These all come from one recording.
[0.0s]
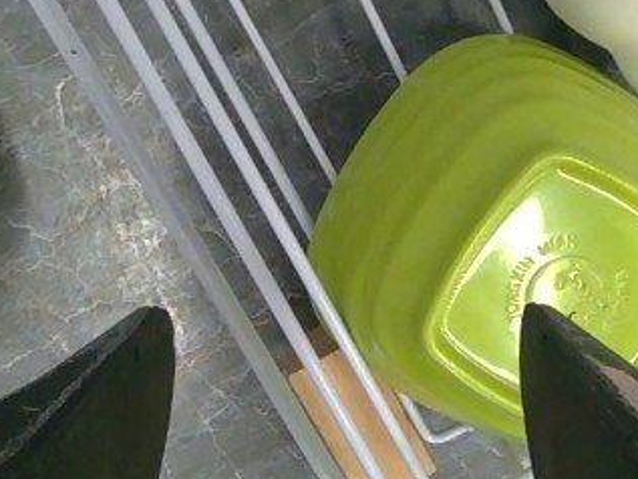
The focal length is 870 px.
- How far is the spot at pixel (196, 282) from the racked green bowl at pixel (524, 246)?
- 11.1 cm.
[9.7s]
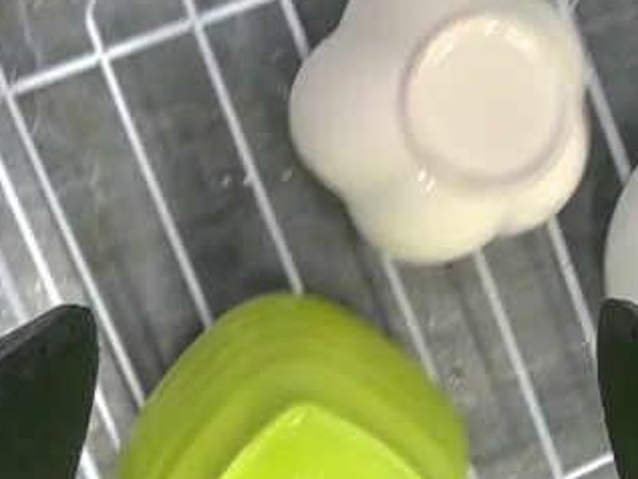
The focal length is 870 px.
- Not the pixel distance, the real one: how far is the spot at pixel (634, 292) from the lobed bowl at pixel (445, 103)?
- 9.3 cm.
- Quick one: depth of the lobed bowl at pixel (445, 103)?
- 24.4 cm.
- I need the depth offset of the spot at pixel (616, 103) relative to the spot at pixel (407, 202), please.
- 6.8 cm.
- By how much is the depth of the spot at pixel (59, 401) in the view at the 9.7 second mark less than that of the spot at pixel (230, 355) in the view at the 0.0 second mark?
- 14.1 cm.
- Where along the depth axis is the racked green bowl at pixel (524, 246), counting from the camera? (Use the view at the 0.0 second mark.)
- 19.2 cm.
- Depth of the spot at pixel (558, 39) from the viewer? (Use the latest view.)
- 25.5 cm.
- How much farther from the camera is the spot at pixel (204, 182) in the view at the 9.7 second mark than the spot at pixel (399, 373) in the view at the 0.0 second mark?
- 9.5 cm.
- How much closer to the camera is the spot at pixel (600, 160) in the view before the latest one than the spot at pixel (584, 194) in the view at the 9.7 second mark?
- 13.1 cm.
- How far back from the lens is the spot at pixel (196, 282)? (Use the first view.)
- 26.6 cm.
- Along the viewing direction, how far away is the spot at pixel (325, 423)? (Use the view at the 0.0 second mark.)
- 25.5 cm.
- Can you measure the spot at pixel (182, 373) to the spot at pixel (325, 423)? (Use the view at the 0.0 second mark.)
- 4.9 cm.
